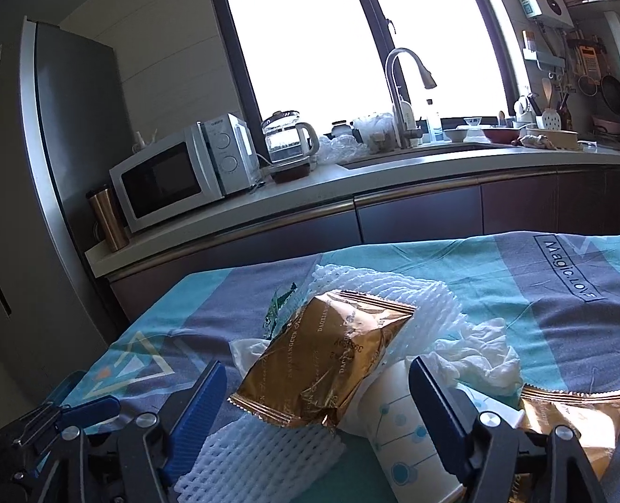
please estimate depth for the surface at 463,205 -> I'd say 644 millimeters.
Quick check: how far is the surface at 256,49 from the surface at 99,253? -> I get 1090 millimeters.
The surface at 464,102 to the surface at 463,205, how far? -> Approximately 945 millimeters.
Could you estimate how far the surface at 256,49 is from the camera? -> 1084 millimeters.
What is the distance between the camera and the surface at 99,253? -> That's 701 millimeters.
